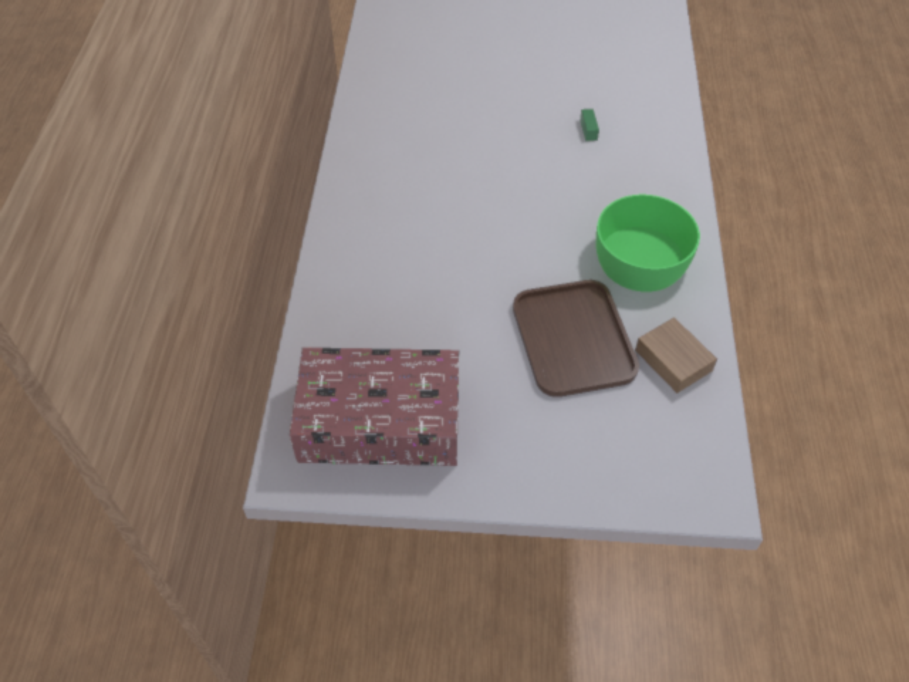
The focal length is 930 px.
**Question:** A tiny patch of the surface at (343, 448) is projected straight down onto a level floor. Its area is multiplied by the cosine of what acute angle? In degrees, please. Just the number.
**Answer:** 90

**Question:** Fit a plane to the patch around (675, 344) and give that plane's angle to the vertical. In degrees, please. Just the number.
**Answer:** 90

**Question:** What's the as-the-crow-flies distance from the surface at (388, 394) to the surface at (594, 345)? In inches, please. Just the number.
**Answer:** 11.1

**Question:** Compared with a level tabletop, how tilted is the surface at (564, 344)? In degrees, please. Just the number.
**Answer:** 0

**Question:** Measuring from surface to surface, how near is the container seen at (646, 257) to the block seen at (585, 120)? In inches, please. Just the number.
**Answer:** 6.9

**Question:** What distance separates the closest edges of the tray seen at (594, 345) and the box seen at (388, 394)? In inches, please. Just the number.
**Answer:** 3.6

